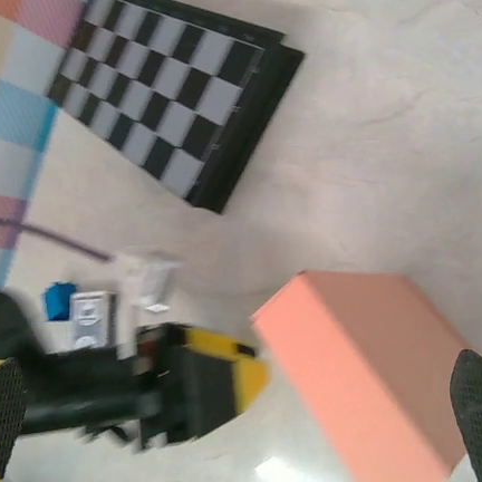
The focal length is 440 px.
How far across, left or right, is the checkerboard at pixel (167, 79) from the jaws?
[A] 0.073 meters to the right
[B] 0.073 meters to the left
[B] 0.073 meters to the left
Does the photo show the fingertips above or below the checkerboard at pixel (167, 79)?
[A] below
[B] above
[A] below
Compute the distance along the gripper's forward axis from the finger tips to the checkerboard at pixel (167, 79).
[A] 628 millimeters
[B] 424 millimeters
[B] 424 millimeters
